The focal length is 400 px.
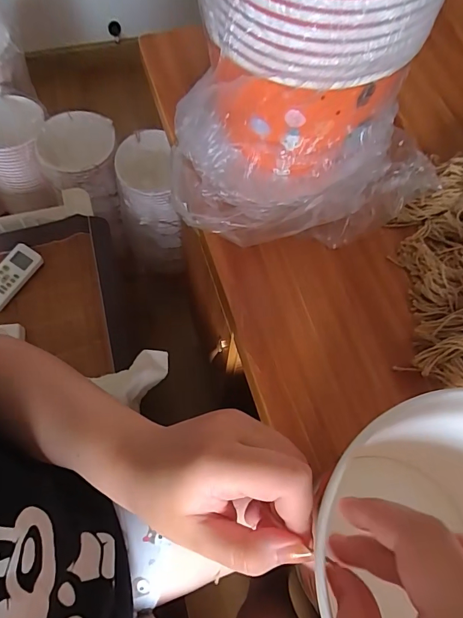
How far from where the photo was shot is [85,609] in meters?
0.291

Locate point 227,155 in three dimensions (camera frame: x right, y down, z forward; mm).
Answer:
(-6, -126, 373)

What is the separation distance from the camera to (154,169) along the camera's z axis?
94.2 centimetres

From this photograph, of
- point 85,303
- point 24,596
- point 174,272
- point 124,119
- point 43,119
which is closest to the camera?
point 24,596

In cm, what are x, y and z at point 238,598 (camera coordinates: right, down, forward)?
(1.2, 54.4, 66.7)

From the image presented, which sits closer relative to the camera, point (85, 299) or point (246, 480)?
point (246, 480)

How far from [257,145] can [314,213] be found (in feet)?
0.243

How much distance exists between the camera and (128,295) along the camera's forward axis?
1.071 metres

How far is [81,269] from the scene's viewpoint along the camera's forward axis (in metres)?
0.734

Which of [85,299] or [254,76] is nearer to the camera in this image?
[254,76]

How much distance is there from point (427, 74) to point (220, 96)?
30.3 centimetres

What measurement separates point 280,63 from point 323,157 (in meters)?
0.091

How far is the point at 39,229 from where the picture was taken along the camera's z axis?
2.514ft

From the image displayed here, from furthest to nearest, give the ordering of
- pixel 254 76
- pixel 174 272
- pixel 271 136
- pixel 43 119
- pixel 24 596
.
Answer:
pixel 174 272 → pixel 43 119 → pixel 271 136 → pixel 254 76 → pixel 24 596

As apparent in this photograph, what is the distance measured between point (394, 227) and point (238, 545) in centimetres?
35.0

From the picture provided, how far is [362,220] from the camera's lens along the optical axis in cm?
39.4

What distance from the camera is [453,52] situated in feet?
1.812

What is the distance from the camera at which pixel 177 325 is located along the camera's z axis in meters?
1.088

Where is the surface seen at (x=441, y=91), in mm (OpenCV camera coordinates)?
(249, -249, 539)

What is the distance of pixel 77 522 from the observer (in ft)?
1.073

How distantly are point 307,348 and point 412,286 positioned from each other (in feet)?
0.391

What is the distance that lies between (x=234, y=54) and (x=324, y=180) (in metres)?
0.123

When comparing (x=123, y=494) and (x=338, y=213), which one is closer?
(x=123, y=494)
